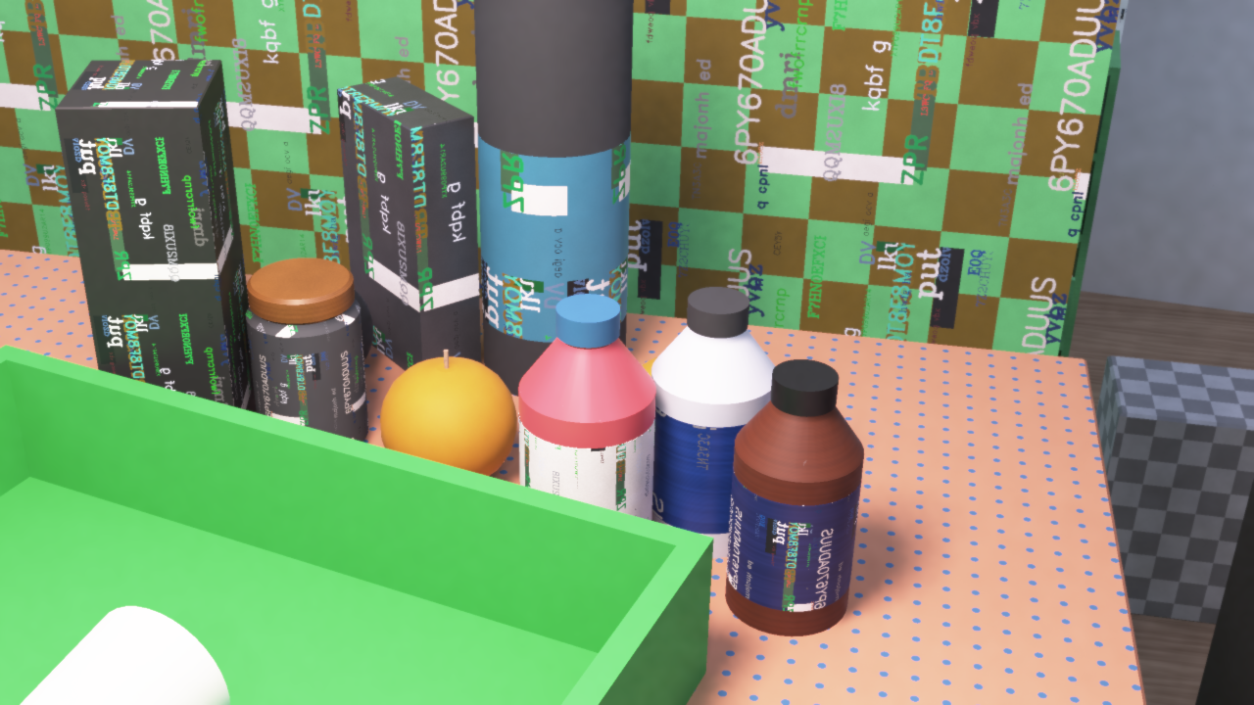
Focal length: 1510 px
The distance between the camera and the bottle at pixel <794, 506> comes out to 26.7 inches.
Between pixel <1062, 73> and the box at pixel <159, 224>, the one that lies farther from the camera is pixel <1062, 73>.
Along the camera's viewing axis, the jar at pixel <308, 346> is 31.3 inches out.
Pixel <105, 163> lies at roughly 28.5 inches from the camera.
